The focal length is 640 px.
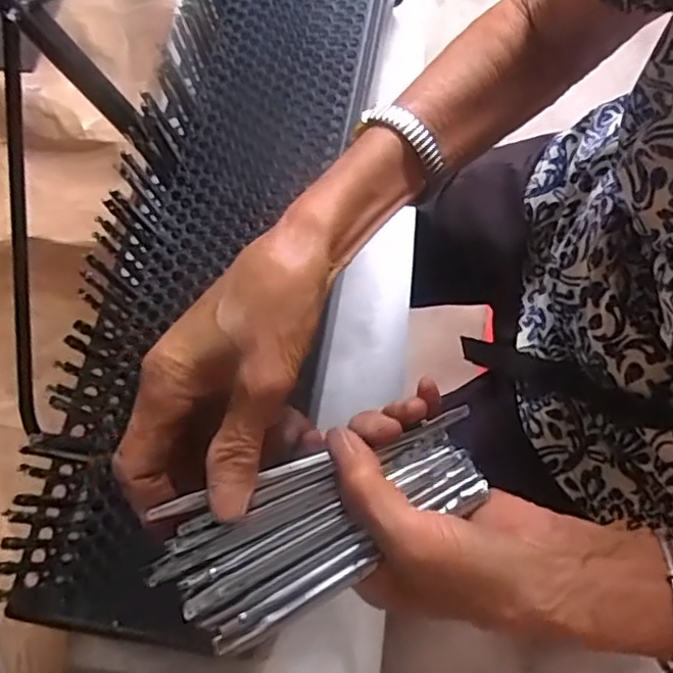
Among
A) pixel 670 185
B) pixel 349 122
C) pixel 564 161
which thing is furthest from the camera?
pixel 564 161

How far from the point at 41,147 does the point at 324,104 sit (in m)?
0.285

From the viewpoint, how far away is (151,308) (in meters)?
0.454

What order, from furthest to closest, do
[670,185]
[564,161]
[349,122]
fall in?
1. [564,161]
2. [349,122]
3. [670,185]

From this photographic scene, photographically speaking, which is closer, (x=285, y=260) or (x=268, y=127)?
(x=285, y=260)

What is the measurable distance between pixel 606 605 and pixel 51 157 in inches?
21.74

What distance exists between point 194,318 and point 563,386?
0.315 metres

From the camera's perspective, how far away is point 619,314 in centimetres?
40.1

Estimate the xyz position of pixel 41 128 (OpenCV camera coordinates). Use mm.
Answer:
(-267, -195, 601)

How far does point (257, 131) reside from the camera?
0.470 meters

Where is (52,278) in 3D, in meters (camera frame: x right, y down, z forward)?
(-0.222, -0.052, 0.542)

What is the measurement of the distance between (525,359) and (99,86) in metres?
0.384

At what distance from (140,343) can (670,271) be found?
1.094ft

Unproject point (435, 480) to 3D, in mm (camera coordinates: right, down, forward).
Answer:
(49, 65, 314)

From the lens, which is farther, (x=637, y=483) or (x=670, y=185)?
(x=637, y=483)

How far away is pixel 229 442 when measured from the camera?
0.303 m

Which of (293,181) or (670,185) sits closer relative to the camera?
(670,185)

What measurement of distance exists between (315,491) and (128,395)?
0.187 meters

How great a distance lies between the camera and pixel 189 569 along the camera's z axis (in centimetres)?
30.0

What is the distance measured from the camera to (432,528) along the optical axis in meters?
0.292

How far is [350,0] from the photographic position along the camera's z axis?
1.576 ft

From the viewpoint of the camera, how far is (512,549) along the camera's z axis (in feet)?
0.960

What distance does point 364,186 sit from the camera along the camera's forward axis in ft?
1.081
